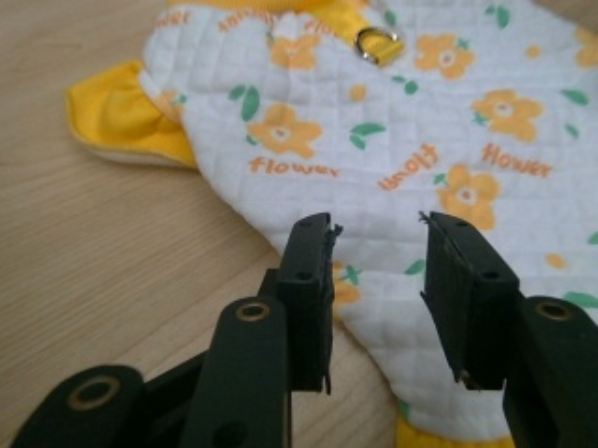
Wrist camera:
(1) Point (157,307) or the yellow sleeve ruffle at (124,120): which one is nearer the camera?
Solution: Point (157,307).
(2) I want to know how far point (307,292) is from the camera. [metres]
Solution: Around 0.075 metres.
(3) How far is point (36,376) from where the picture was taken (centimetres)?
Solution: Around 13.5 centimetres.
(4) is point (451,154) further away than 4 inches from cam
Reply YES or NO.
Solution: YES.
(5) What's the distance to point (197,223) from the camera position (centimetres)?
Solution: Around 16.0 centimetres.
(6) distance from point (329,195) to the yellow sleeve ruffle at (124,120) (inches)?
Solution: Around 3.7 inches.
